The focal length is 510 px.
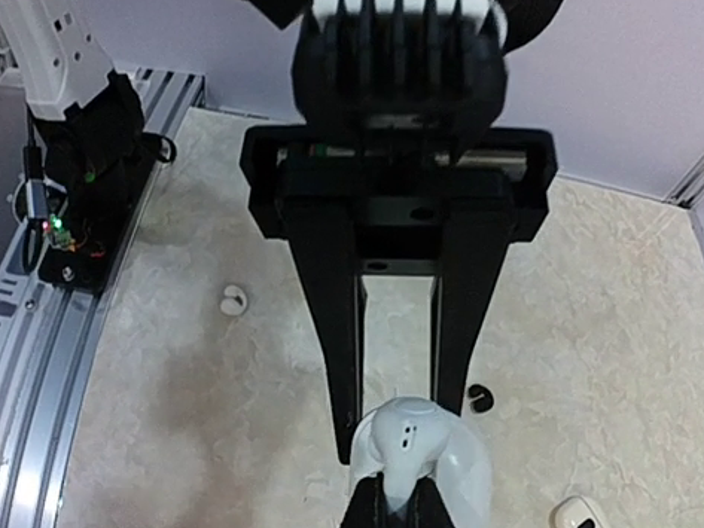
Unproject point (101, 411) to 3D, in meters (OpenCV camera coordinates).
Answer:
(-0.205, 0.121, 0.371)

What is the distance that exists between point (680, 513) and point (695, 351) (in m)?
0.201

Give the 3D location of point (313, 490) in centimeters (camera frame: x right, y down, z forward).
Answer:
(-3.2, 17.6, 37.0)

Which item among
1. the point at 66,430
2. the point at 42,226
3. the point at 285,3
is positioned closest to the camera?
the point at 285,3

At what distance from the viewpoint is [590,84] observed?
55.0 centimetres

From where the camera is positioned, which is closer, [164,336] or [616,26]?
[164,336]

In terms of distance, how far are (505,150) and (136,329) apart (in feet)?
1.196

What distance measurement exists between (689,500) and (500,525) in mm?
221

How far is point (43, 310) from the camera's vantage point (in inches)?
15.83

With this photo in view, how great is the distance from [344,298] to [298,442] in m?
0.281

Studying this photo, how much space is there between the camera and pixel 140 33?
551 millimetres

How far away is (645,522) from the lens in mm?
384

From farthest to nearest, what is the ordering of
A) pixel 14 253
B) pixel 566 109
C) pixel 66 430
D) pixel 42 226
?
pixel 566 109 > pixel 14 253 > pixel 42 226 > pixel 66 430

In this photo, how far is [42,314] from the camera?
40.0 centimetres

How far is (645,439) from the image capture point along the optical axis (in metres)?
0.432

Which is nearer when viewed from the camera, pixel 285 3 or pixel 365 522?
pixel 365 522

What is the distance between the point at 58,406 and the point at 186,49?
17.14 inches

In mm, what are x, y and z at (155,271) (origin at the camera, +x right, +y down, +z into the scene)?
(-181, 8, 446)

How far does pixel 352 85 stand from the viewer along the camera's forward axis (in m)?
0.076

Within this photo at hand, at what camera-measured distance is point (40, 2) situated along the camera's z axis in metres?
0.274

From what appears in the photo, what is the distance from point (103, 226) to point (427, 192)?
39.2cm

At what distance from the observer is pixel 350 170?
149 millimetres
